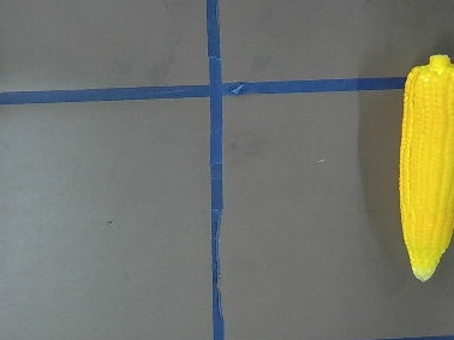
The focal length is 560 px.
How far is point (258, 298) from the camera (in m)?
0.50
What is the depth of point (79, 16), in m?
0.44
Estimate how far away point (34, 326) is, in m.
0.50
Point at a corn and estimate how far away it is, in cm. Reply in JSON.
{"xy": [437, 88], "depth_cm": 41.8}
